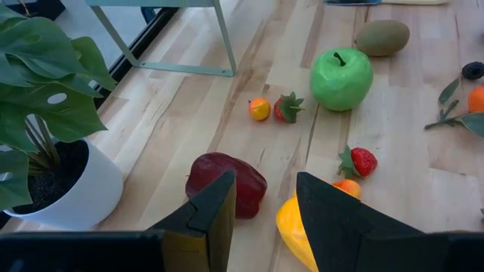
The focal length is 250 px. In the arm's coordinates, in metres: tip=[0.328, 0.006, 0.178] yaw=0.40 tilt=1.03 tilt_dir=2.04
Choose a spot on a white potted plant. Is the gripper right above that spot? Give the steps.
White potted plant: at (61, 183)
Spot straight below the gripper: (275, 264)
Error right in the image: about -0.214 m
Error up in the image: about 0.069 m
Image right, in the arm's axes = (cos(yaw), sin(yaw)) = (cos(0.40), sin(0.40)) = (0.921, 0.389)
Image up, in the arm's axes = (-sin(yaw), cos(yaw)) = (-0.389, 0.921)
Move = error right * image right + error up * image up = -0.214 * (0.921, 0.389) + 0.069 * (-0.389, 0.921) = (-0.224, -0.020) m
Goal = tip + move = (0.328, 0.006) + (-0.224, -0.020) = (0.104, -0.014) m
Distance to move = sqrt((-0.224)^2 + (-0.020)^2) = 0.225 m
Lined up (within 0.02 m)? 0.225 >= 0.02, so no
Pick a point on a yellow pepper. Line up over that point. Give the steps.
Yellow pepper: at (288, 217)
Spot straight below the gripper: (275, 264)
Error right in the image: about 0.015 m
Error up in the image: about 0.024 m
Image right, in the arm's axes = (cos(yaw), sin(yaw)) = (cos(0.40), sin(0.40)) = (0.921, 0.389)
Image up, in the arm's axes = (-sin(yaw), cos(yaw)) = (-0.389, 0.921)
Move = error right * image right + error up * image up = 0.015 * (0.921, 0.389) + 0.024 * (-0.389, 0.921) = (0.004, 0.028) m
Goal = tip + move = (0.328, 0.006) + (0.004, 0.028) = (0.332, 0.034) m
Distance to move = sqrt(0.004^2 + 0.028^2) = 0.028 m
Lined up already (within 0.02 m)? 0.028 >= 0.02, so no
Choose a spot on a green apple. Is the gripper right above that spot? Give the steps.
Green apple: at (342, 71)
Spot straight below the gripper: (275, 264)
Error right in the image: about 0.096 m
Error up in the image: about 0.185 m
Image right, in the arm's axes = (cos(yaw), sin(yaw)) = (cos(0.40), sin(0.40)) = (0.921, 0.389)
Image up, in the arm's axes = (-sin(yaw), cos(yaw)) = (-0.389, 0.921)
Move = error right * image right + error up * image up = 0.096 * (0.921, 0.389) + 0.185 * (-0.389, 0.921) = (0.016, 0.208) m
Goal = tip + move = (0.328, 0.006) + (0.016, 0.208) = (0.344, 0.214) m
Distance to move = sqrt(0.016^2 + 0.208^2) = 0.209 m
Lined up (within 0.02 m)? 0.209 >= 0.02, so no
